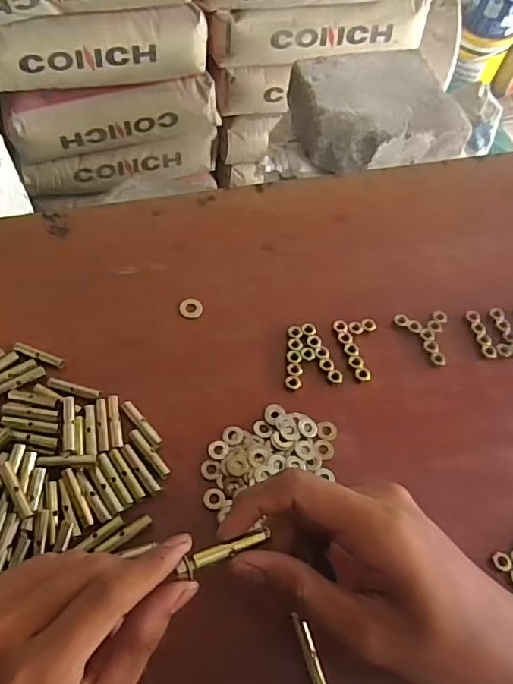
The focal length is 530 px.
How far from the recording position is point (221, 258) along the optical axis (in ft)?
1.40

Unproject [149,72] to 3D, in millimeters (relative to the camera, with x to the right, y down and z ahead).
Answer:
(-190, -472, 913)

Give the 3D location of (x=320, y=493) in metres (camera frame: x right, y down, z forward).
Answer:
(0.027, 0.067, 0.240)

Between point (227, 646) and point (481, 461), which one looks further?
point (481, 461)

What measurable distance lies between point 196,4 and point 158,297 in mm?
704

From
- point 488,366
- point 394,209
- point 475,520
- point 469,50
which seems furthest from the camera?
point 469,50

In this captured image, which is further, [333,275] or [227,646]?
[333,275]

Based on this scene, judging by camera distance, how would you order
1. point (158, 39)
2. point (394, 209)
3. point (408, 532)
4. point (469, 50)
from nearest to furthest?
point (408, 532) → point (394, 209) → point (158, 39) → point (469, 50)

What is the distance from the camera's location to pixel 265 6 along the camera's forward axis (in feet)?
2.96

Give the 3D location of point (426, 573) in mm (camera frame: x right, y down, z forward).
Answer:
(70, 97, 231)

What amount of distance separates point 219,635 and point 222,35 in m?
0.95

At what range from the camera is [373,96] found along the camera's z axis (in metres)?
0.76

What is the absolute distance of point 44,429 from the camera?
32.5 cm

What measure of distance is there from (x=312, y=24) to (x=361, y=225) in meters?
0.68

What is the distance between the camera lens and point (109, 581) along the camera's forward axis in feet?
0.69

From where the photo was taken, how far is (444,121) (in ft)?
2.46

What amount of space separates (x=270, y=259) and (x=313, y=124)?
1.336 feet

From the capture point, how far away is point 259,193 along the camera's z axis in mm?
465

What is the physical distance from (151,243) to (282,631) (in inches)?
11.55

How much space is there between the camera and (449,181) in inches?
19.45

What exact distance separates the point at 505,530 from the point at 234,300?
0.23 m

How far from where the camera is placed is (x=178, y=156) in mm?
1102

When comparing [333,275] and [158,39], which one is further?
[158,39]
